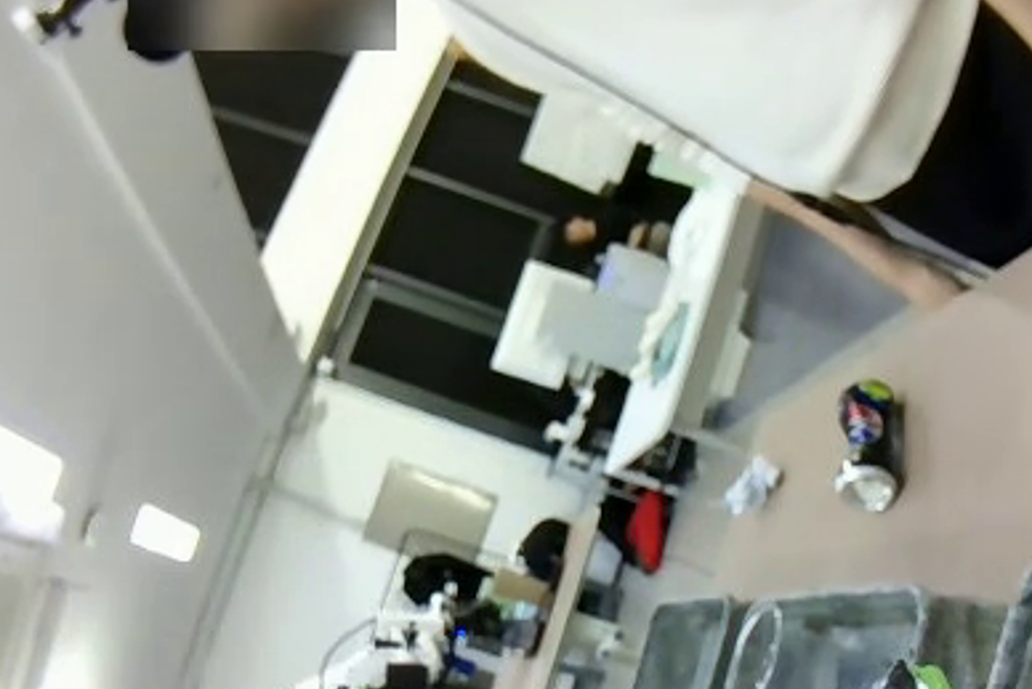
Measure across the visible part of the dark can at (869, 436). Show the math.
Real size ≈ 11.2 cm
Opposite edges: (869, 381), (869, 509)
Size in pixels = 509 − 381 = 128 px
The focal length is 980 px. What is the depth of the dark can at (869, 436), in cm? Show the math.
Depth = focal length × real size ÷ size in pixels = 980 × 11.2 ÷ 128 = 85.8 cm
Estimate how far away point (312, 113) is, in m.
6.73
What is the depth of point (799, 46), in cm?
69.2
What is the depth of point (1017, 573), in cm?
57.7
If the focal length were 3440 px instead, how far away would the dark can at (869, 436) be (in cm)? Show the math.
Depth = focal length × real size ÷ size in pixels = 3440 × 11.2 ÷ 128 = 301.0 cm
